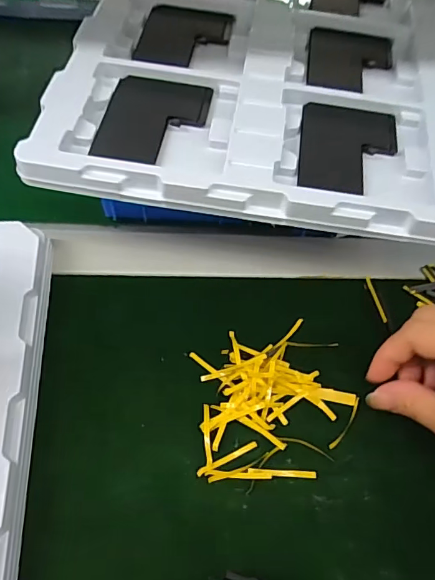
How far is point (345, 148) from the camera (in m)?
0.30
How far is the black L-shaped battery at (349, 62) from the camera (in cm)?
35.9
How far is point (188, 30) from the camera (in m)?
0.36
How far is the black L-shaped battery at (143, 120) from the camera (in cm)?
30.3
